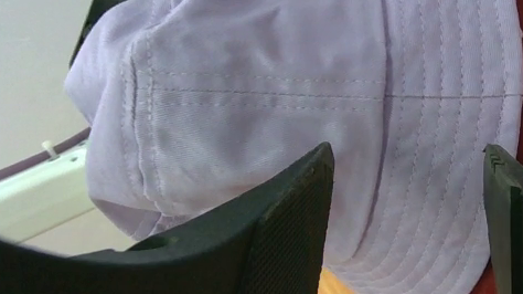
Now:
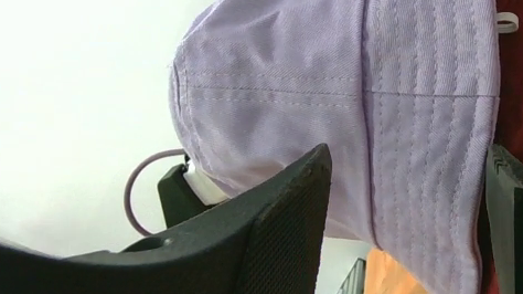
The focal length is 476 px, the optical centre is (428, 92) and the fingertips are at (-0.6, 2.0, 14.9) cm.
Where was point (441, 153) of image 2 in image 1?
[468, 151]
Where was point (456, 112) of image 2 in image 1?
[483, 111]
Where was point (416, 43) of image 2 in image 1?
[442, 50]
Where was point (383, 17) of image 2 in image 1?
[408, 25]
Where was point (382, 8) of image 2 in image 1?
[407, 17]
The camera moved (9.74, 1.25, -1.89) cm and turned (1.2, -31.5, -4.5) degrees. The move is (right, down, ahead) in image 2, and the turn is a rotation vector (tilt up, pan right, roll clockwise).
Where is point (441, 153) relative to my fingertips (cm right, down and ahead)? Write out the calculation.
Same point in image 1: (468, 151)
Lens distortion: small
Corrected for the turn = (468, 151) rotated by (-1.2, 31.5, 4.5) degrees = (771, 192)
Disparity in x = 771 - 441 = 330 px
Pixels from centre = 771 - 428 = 343 px
Depth = (focal length × move right - pixels from centre × move ahead) / disparity = (476 × 9.74 - 343 × (-1.89)) / 330 = (4636.24 - (-648.27)) / 330 = 5284.51 / 330 = 16.0 cm
Right of the camera = (x - centre x) × depth / focal length = (441 - 428) × 16.0 / 476 = 0.4 cm
Down from the camera = (y - centre y) × depth / focal length = (153 - 92) × 16.0 / 476 = 2.1 cm
Offset = (right, down, depth) - fingertips = (0.4, 2.1, 16.0) - (-0.6, 2.0, 14.9) = (1.0, 0.1, 1.1) cm
Between the fingers? maybe
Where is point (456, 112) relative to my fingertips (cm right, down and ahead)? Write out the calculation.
Same point in image 1: (483, 111)
Lens distortion: small
Corrected for the turn = (483, 111) rotated by (-1.2, 31.5, 4.5) degrees = (798, 145)
Disparity in x = 798 - 456 = 342 px
Pixels from centre = 798 - 428 = 370 px
Depth = (focal length × move right - pixels from centre × move ahead) / disparity = (476 × 9.74 - 370 × (-1.89)) / 342 = (4636.24 - (-699.3)) / 342 = 5335.54 / 342 = 15.6 cm
Right of the camera = (x - centre x) × depth / focal length = (456 - 428) × 15.6 / 476 = 0.9 cm
Down from the camera = (y - centre y) × depth / focal length = (112 - 92) × 15.6 / 476 = 0.7 cm
Offset = (right, down, depth) - fingertips = (0.9, 0.7, 15.6) - (-0.6, 2.0, 14.9) = (1.5, -1.3, 0.7) cm
Between the fingers? maybe
